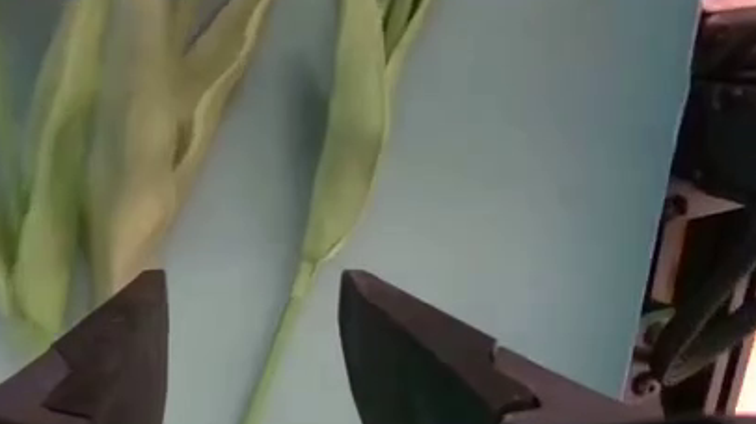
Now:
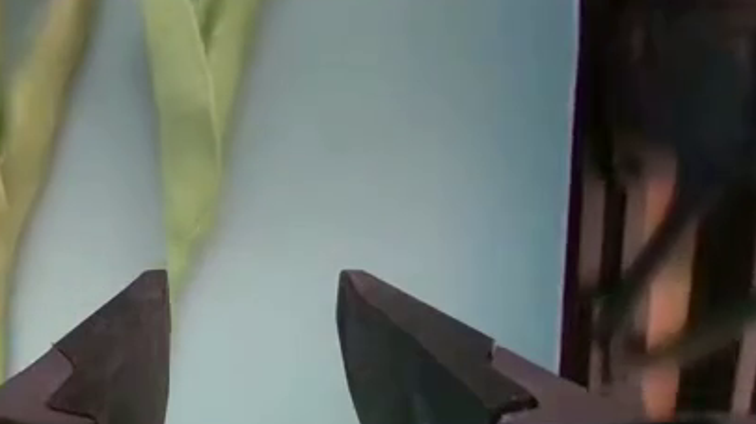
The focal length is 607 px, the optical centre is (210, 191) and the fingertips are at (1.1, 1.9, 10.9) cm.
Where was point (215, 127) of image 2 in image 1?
[381, 147]
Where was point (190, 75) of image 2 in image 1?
[370, 97]
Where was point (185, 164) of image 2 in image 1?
[340, 184]
